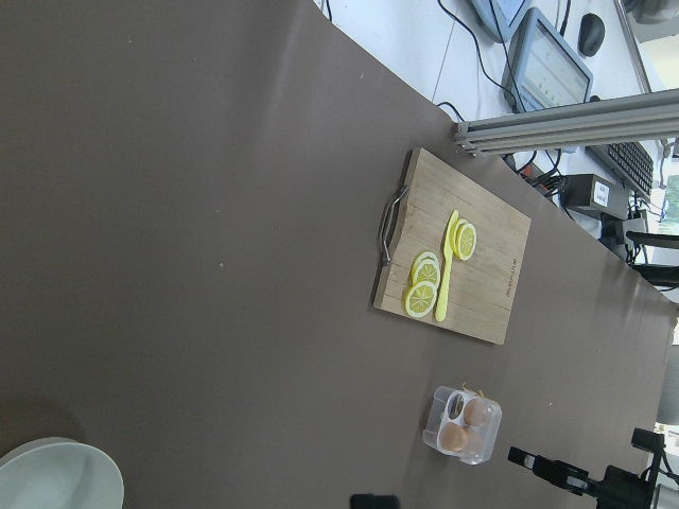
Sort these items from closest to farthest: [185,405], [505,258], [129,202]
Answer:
[129,202] < [185,405] < [505,258]

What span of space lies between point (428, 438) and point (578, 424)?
0.57 metres

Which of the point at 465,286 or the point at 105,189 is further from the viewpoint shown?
the point at 465,286

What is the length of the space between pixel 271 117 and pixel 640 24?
1481mm

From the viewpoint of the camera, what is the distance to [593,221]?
51.70 inches

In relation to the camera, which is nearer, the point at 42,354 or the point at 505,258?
the point at 42,354

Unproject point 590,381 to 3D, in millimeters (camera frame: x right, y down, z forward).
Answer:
(593, 294, 1168)

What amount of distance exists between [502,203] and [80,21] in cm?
66.4

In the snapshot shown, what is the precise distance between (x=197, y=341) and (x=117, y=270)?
11.4 cm

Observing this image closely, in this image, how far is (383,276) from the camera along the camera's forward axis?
2.256 feet

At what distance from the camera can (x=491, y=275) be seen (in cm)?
84.2

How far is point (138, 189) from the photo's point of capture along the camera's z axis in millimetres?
475

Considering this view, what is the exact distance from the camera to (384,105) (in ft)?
2.21

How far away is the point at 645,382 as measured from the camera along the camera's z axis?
1.41m

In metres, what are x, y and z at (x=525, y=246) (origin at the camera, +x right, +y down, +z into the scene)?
(0.353, -0.021, 0.938)

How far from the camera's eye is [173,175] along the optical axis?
496mm

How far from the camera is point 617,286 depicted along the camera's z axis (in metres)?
1.23

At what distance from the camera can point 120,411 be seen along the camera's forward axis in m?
0.48

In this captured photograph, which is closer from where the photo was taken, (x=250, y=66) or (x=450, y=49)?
(x=250, y=66)

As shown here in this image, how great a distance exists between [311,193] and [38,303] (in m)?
0.31

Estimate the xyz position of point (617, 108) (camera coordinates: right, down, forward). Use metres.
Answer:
(0.334, -0.179, 0.592)

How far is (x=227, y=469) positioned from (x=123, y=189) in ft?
1.08

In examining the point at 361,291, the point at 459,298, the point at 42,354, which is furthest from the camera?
the point at 459,298
